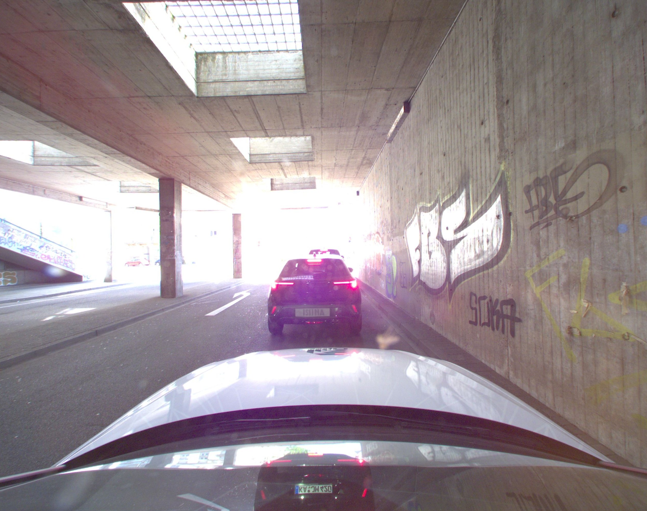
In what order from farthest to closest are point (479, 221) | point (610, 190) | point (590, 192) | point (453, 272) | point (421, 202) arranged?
point (421, 202)
point (453, 272)
point (479, 221)
point (590, 192)
point (610, 190)

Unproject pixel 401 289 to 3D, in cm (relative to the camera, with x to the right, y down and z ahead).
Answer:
(204, 87, 654)

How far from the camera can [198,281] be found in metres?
15.2

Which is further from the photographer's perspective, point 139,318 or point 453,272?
point 139,318

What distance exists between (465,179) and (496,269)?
1354 mm

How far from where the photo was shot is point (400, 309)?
6314 mm

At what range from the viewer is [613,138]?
5.72 ft

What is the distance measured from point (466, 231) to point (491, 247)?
1.93ft

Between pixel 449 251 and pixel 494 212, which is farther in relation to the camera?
pixel 449 251

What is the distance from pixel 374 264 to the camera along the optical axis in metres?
10.00

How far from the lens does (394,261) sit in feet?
23.7

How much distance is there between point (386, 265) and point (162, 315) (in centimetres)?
649

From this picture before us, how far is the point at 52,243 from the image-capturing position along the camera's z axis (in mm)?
15654

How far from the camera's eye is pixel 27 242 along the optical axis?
1271cm

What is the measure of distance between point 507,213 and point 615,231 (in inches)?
41.2

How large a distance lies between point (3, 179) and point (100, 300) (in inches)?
281

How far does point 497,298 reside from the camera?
2.95m

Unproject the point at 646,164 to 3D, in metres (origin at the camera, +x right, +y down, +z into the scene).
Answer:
(2.05, -0.57, 1.58)

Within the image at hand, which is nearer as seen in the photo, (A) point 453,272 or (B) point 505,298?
(B) point 505,298

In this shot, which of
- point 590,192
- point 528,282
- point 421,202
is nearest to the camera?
point 590,192

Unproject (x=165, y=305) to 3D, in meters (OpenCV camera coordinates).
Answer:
(-4.53, 1.43, 7.18)

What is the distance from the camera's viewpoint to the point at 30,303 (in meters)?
9.07

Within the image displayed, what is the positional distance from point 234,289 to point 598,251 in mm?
10933
